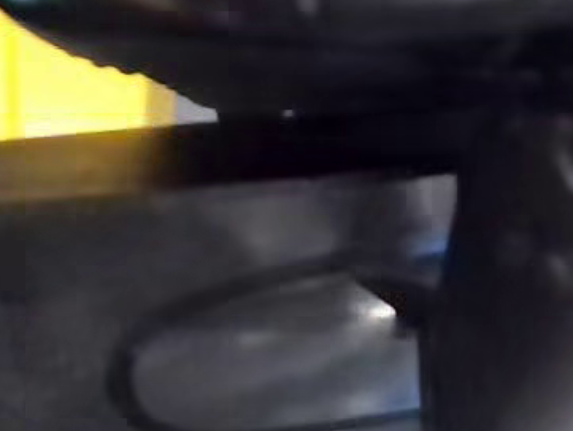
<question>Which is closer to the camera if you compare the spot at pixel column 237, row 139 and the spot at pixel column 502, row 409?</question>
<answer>the spot at pixel column 502, row 409</answer>
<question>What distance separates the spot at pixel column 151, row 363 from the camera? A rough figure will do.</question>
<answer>11 cm</answer>
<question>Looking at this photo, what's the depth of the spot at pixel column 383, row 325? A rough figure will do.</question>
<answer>11 cm</answer>
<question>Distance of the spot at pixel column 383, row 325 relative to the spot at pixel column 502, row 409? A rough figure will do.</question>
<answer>5 cm</answer>
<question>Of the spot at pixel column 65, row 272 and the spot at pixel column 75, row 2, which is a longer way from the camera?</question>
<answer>the spot at pixel column 65, row 272</answer>
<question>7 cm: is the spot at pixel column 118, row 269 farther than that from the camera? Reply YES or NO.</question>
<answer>YES</answer>
